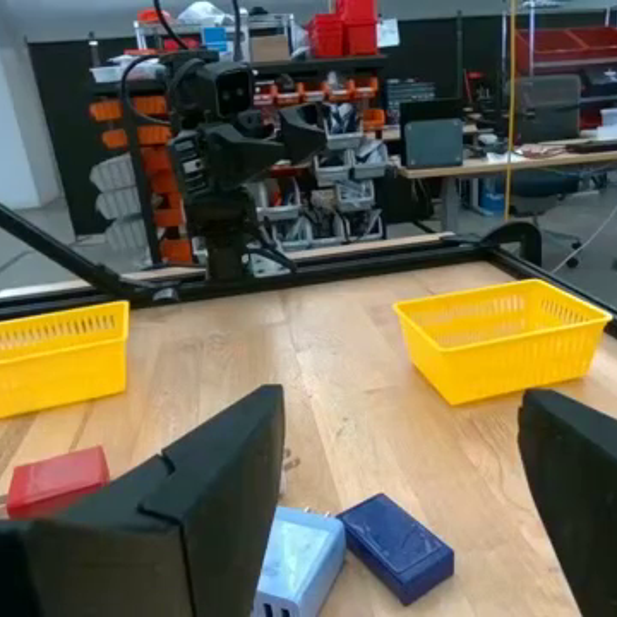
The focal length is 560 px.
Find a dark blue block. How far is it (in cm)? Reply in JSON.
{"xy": [401, 551], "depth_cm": 28.4}
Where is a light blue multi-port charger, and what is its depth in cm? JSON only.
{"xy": [305, 545], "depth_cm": 28.0}
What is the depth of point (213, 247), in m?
0.724
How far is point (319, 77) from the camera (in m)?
2.202
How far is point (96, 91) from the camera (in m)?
2.722
